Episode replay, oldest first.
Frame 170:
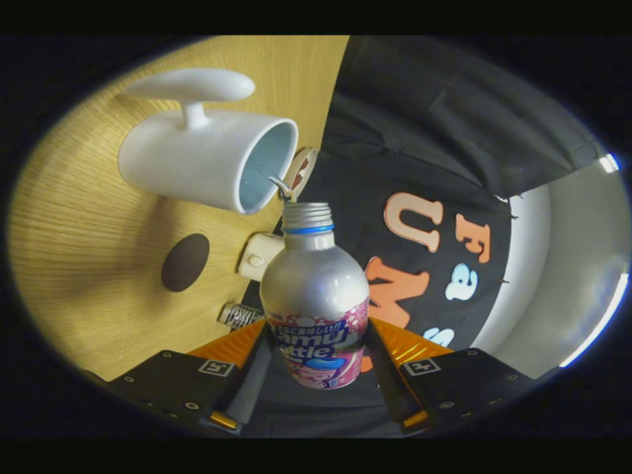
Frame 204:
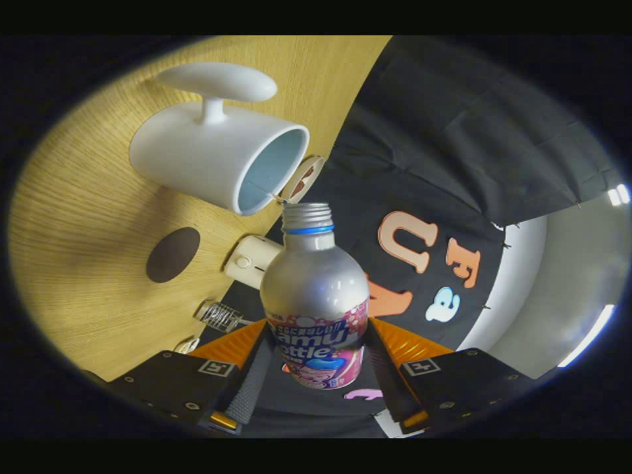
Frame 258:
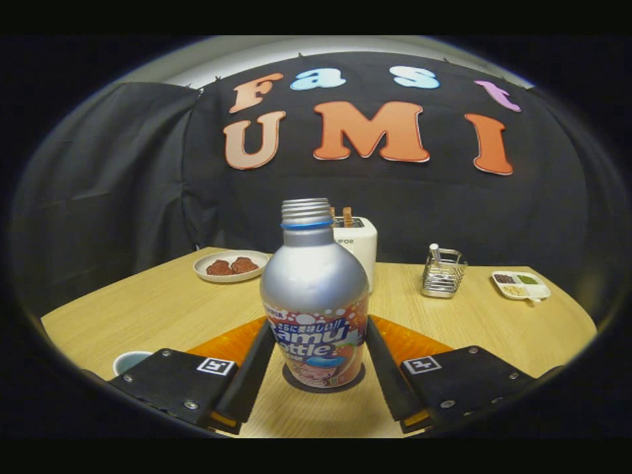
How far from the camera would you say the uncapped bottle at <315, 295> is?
~102 millimeters

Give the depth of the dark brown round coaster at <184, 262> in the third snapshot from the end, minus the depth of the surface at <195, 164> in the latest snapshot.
-510 millimeters

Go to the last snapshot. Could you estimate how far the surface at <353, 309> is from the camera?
~110 millimeters

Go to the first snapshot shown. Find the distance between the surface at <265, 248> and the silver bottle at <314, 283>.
~393 millimeters

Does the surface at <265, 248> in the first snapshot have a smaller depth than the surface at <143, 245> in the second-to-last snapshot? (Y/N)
N

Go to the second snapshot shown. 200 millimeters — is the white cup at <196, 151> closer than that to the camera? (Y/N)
Y

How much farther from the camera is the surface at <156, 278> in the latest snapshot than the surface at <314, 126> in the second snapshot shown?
66 millimeters

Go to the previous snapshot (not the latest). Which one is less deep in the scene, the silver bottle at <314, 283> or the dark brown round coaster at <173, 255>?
the silver bottle

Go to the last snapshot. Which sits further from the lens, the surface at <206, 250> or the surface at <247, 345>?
the surface at <206, 250>

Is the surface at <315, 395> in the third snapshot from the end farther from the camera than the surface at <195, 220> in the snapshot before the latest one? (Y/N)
Y

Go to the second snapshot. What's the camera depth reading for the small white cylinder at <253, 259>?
~469 millimeters

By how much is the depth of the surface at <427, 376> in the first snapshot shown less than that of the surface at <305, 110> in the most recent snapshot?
554 millimeters

